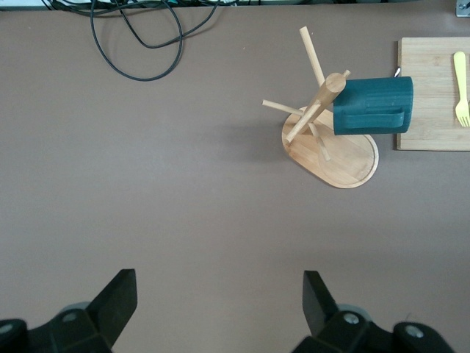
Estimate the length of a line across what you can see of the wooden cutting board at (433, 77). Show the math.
Actual size ≈ 24.0 cm
Edges: (433, 37), (433, 150)
Size in pixels = 150 - 37 = 113 px
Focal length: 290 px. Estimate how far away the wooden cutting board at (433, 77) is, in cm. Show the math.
Distance = focal length × actual size / size in pixels = 290 × 24.0 / 113 = 61.6 cm
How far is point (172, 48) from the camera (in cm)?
65.5
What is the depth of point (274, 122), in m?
0.636
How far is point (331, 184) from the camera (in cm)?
62.3
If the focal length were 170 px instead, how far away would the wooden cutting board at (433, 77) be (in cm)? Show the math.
Distance = focal length × actual size / size in pixels = 170 × 24.0 / 113 = 36.1 cm
